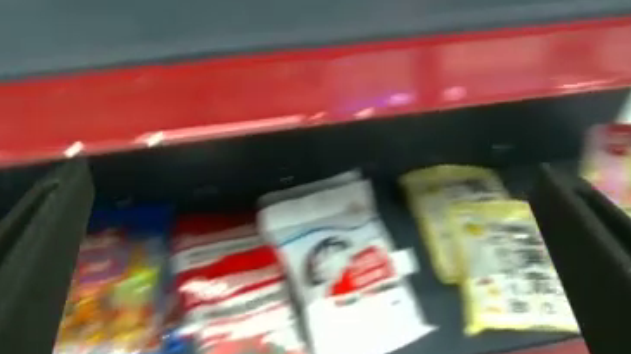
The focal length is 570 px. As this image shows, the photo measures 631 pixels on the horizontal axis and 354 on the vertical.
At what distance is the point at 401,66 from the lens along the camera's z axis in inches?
12.01

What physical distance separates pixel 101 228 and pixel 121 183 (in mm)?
63

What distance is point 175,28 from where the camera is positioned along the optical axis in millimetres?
308

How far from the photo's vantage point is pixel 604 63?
1.088 feet

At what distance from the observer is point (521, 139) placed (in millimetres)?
824

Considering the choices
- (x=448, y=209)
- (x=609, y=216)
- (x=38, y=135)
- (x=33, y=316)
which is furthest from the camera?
(x=448, y=209)

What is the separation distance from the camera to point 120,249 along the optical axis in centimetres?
65.8

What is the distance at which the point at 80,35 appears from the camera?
0.301 metres

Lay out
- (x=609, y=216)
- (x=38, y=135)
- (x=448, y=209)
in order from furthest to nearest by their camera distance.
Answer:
(x=448, y=209)
(x=38, y=135)
(x=609, y=216)

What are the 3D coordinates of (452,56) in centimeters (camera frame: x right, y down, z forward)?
(7.1, -6.3, 31.0)

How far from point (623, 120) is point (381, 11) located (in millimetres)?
661

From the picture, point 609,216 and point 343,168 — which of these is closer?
point 609,216

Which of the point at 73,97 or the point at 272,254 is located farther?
the point at 272,254

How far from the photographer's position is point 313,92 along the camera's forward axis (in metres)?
0.299

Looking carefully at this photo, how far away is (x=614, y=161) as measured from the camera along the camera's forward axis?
62.6cm

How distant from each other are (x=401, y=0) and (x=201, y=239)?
449 mm

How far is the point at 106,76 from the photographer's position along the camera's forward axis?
27.5cm

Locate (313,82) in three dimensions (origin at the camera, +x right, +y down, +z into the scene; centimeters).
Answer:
(-0.2, -4.9, 29.7)

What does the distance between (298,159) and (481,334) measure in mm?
308

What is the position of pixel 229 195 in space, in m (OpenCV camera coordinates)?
(-0.119, 0.027, 0.762)

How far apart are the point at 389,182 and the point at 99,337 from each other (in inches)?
17.12

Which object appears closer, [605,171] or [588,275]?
[588,275]

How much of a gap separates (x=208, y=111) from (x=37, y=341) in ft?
0.683
